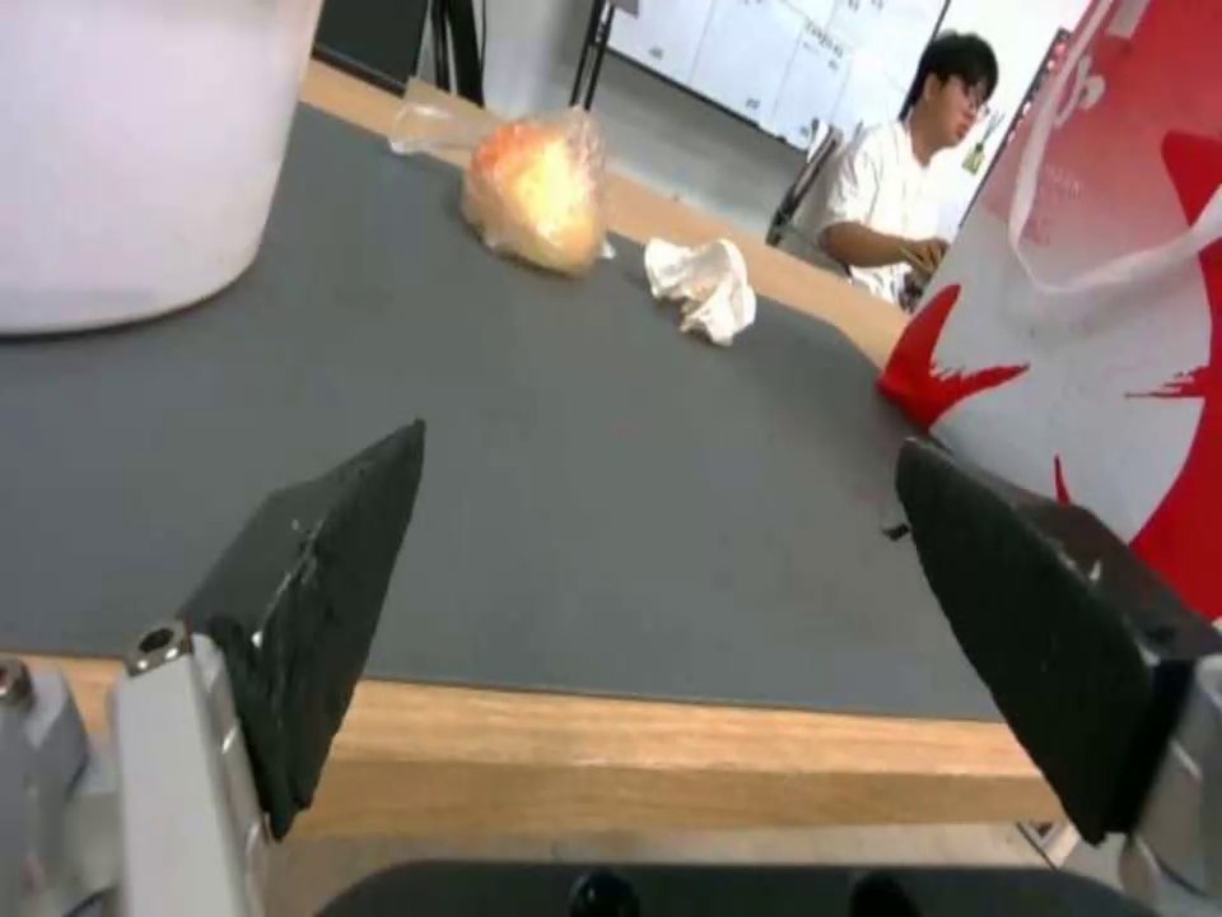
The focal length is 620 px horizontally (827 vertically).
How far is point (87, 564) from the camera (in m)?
0.138
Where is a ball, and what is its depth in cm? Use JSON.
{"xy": [536, 192], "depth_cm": 36.8}
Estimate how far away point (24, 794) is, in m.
0.065
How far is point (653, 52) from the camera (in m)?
2.643
